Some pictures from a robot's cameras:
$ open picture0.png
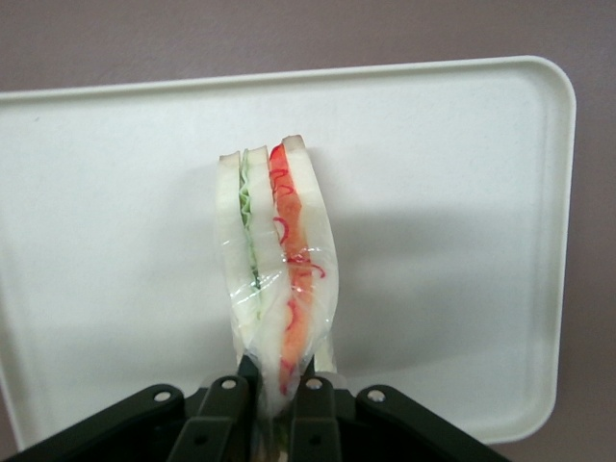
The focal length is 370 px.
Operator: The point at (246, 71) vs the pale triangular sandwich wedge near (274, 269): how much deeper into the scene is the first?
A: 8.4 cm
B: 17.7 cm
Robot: A
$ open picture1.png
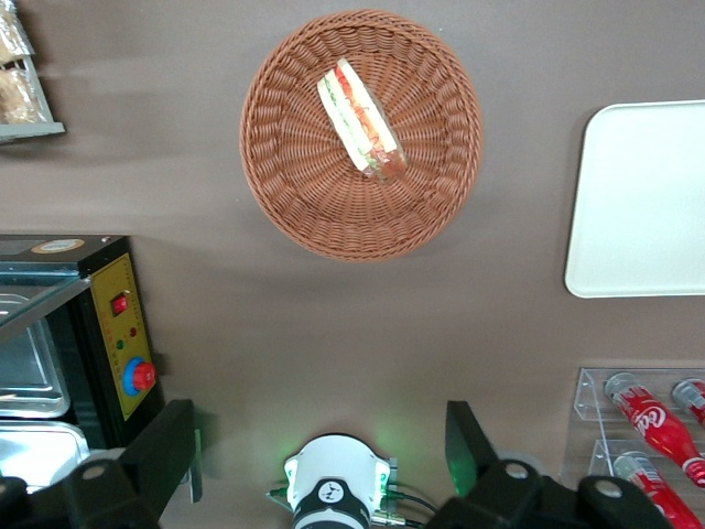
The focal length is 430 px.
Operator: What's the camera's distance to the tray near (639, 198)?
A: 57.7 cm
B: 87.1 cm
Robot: A
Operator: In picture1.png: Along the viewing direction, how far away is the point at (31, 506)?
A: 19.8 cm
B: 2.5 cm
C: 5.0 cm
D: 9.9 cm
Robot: D
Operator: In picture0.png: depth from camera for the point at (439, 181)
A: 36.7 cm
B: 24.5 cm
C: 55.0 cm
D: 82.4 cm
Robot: B
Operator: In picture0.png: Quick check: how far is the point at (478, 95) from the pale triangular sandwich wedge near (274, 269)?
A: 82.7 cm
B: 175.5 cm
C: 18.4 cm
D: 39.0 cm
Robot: C
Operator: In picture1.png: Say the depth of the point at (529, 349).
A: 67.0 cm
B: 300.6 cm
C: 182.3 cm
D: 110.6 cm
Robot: A
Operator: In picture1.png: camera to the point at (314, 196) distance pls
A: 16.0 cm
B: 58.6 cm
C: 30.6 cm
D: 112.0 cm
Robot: B
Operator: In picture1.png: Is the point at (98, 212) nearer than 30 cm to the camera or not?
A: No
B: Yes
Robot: A
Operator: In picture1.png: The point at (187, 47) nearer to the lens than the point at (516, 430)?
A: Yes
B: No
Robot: A
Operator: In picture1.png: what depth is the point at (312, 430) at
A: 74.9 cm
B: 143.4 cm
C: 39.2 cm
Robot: A
